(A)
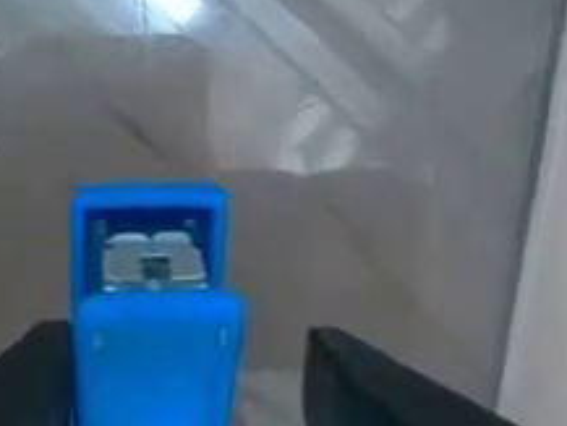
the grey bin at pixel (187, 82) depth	5.5 in
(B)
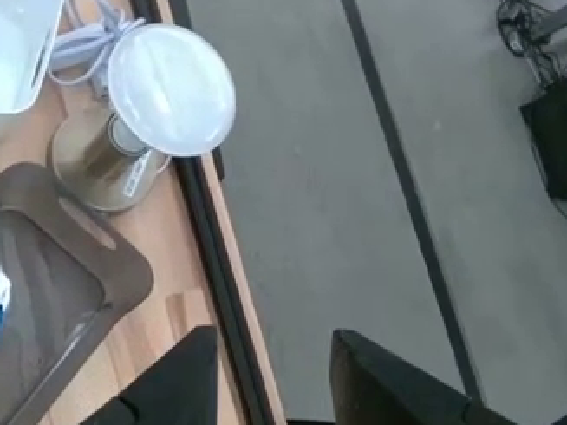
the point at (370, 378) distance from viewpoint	3.3 in
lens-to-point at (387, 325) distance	76.1 in
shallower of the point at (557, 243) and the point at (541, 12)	the point at (557, 243)
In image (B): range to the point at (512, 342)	91.0 in
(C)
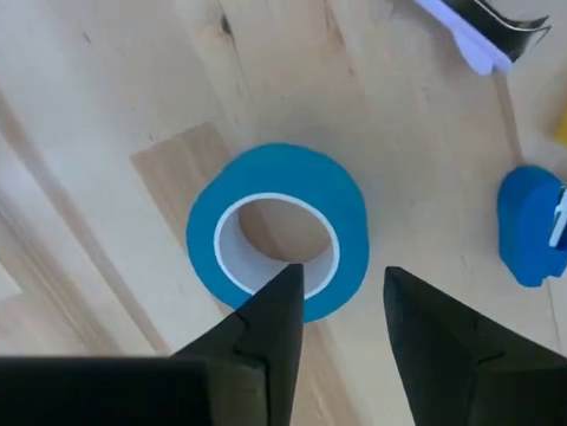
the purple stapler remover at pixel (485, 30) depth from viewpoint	4.1 in
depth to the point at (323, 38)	4.8 in
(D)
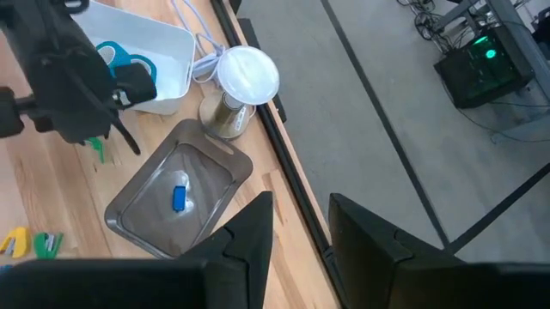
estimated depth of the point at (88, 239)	15.9 in
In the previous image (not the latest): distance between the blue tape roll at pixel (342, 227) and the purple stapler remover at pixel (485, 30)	2.7 in
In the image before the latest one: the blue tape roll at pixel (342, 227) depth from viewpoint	4.9 in
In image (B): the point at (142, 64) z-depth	14.6 in
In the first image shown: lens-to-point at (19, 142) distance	5.3 in
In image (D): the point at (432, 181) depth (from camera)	82.4 in
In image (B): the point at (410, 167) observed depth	88.5 in
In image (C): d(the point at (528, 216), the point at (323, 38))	3.4 in
